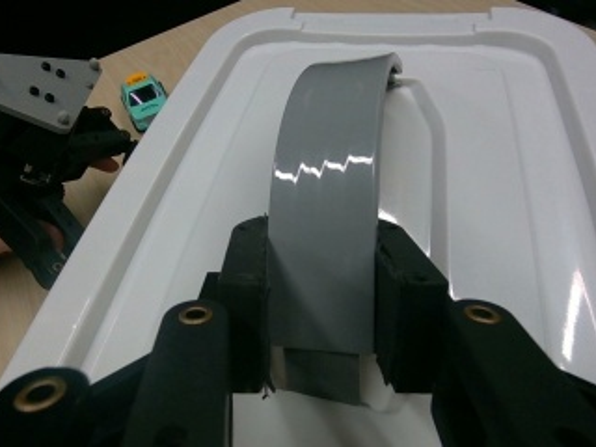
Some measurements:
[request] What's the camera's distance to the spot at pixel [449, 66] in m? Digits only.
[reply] 0.181
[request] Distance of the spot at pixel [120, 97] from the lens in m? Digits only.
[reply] 0.397
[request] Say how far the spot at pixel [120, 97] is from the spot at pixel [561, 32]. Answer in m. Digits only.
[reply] 0.368
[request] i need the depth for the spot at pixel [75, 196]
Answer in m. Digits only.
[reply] 0.320
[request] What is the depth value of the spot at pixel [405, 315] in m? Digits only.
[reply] 0.073
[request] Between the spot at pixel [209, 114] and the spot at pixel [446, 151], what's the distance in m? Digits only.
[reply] 0.098
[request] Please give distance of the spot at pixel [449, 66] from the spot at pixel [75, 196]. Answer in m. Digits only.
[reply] 0.288
